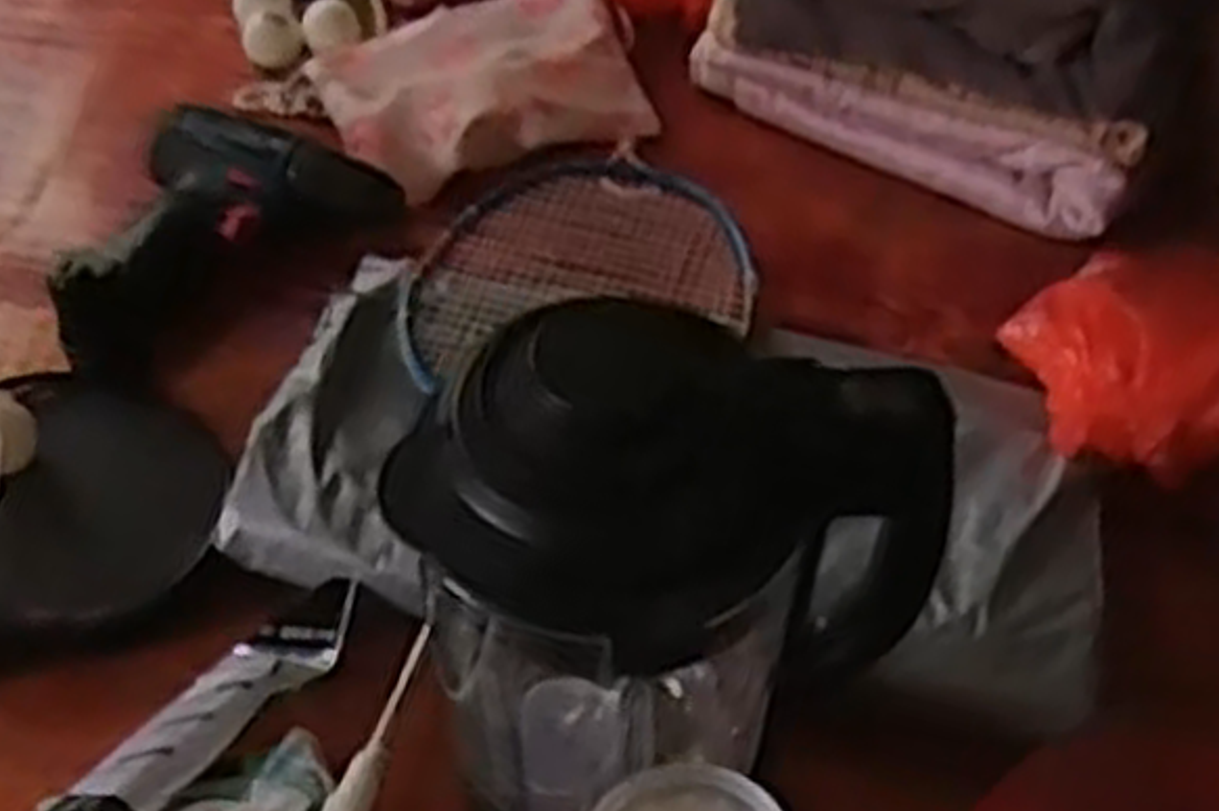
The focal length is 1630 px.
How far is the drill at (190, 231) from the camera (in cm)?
96.6
